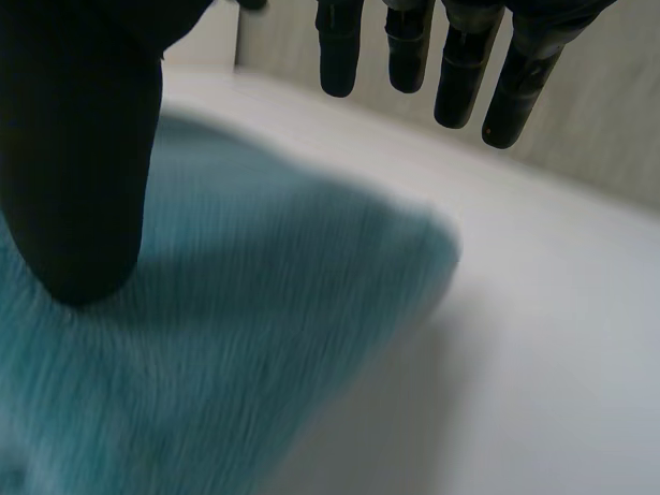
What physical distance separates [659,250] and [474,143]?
267mm

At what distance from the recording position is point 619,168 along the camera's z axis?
20.87 inches

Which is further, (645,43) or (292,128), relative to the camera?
(292,128)

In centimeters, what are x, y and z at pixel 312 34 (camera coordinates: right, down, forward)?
(-3.1, -37.5, 73.7)

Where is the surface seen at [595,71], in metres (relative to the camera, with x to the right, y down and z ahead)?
(0.326, -0.217, 0.518)

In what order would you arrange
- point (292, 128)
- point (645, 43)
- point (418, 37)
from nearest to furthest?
point (418, 37)
point (645, 43)
point (292, 128)

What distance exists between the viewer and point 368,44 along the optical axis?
2.235 feet

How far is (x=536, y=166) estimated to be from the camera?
1.922 ft

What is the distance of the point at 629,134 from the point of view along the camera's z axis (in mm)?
515

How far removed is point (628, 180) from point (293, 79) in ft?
1.84

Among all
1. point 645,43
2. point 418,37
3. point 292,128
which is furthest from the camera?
point 292,128

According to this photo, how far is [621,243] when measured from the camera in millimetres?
511

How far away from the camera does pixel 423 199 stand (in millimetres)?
512

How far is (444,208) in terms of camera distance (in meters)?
0.50

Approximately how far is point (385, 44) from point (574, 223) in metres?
0.39

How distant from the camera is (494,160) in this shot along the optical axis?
617mm

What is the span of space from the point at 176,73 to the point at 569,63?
0.63 meters

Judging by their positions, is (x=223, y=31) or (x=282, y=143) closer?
(x=282, y=143)

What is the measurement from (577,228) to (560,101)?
6.60 inches

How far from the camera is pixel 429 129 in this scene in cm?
66.1

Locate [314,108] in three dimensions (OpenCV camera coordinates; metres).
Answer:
(-0.028, -0.255, 0.776)

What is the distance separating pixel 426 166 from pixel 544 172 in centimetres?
15.9

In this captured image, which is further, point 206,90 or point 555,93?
point 206,90
